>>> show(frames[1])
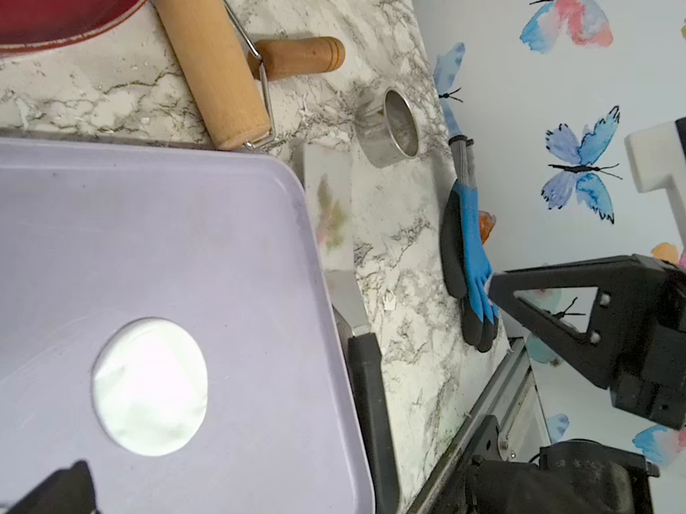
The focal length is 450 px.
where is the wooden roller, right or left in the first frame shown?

left

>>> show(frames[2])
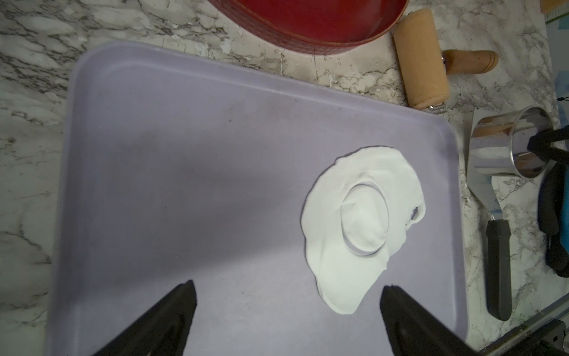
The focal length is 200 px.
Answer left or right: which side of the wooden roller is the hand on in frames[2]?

left

